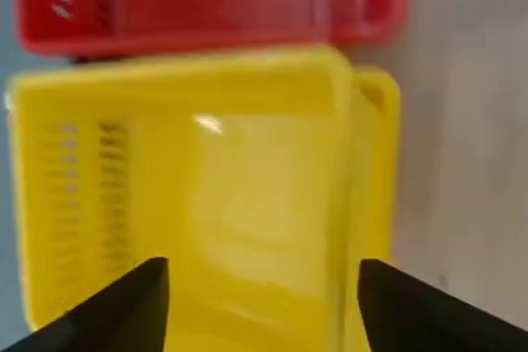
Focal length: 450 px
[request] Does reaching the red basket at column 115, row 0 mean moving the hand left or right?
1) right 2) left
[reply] 2
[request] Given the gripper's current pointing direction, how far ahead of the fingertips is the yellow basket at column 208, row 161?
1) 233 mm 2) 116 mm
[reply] 2
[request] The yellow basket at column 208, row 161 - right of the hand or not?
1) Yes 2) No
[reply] 2
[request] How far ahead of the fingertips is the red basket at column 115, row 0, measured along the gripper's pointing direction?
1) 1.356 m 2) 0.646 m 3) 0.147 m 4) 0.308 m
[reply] 3
